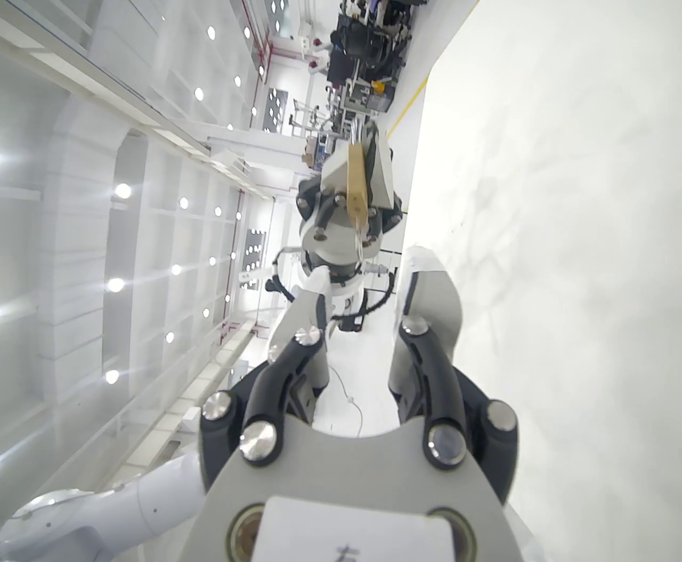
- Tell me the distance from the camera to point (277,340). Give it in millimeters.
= 96
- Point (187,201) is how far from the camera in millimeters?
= 5039
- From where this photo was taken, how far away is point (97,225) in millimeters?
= 3414
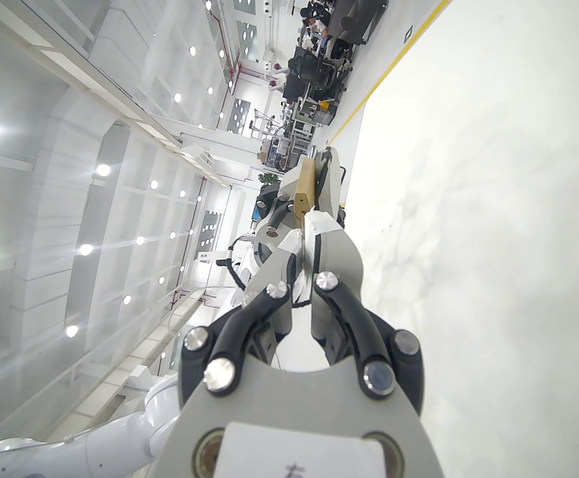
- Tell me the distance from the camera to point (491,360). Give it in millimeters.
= 164
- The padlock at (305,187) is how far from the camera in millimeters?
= 140
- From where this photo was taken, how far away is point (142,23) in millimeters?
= 2975
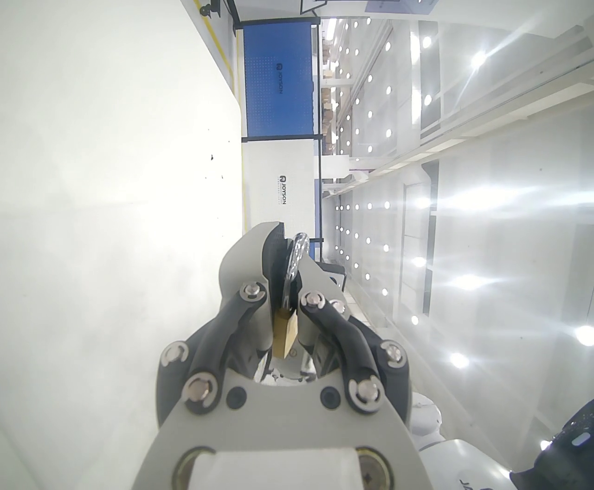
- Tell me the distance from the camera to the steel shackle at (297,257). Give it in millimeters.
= 113
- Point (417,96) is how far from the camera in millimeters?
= 4402
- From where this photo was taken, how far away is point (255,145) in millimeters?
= 2873
